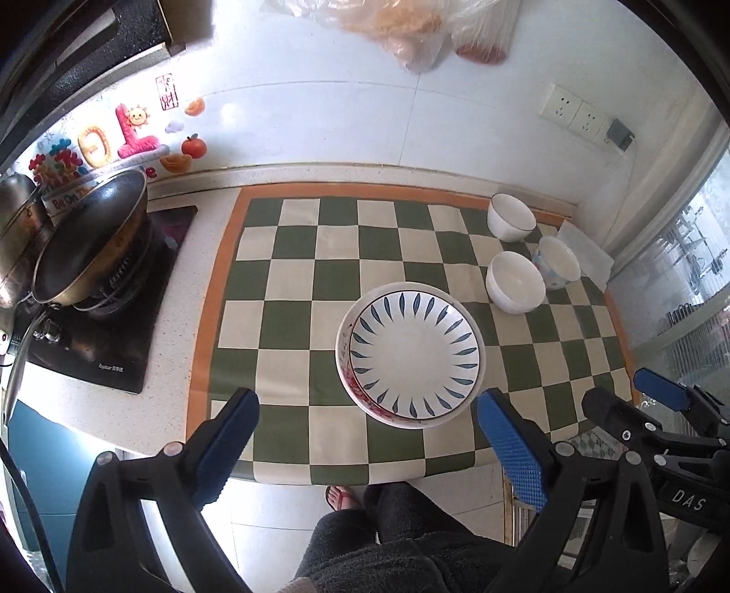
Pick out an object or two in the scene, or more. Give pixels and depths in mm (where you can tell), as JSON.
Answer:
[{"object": "plain white bowl", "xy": [515, 281], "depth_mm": 469}, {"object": "wok", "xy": [86, 247]}, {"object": "dark-rimmed white bowl", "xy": [509, 216]}, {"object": "blue-patterned bowl", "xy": [557, 262], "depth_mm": 495}, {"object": "checked mat", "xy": [292, 292], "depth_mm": 436}]

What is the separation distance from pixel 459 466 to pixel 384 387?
0.162m

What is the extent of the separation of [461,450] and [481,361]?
0.433 ft

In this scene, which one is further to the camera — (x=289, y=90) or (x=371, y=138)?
(x=371, y=138)

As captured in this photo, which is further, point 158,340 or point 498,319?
point 498,319

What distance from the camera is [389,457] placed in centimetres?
33.3

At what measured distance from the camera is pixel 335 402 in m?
0.362

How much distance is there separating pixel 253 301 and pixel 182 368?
16.0 centimetres

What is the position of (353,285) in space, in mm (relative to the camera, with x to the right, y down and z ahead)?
(-21, -37, 454)

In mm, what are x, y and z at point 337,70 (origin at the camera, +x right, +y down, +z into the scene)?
(-50, -410, 349)

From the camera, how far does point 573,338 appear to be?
0.452m

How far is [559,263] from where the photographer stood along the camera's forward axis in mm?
491

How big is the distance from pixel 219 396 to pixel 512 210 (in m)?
0.668

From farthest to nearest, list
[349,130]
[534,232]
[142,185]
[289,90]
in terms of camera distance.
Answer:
1. [534,232]
2. [349,130]
3. [289,90]
4. [142,185]

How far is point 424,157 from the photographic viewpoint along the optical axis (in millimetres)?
532

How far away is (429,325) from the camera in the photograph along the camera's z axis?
407mm

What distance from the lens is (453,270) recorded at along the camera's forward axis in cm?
49.2

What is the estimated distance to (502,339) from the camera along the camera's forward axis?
43.6 centimetres
